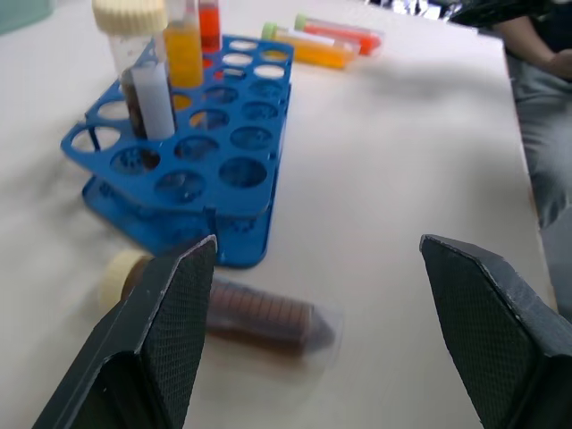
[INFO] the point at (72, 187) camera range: 0.244 m
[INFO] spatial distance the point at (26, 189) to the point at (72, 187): 0.031 m
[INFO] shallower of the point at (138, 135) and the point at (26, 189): the point at (138, 135)
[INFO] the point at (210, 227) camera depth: 0.185 m
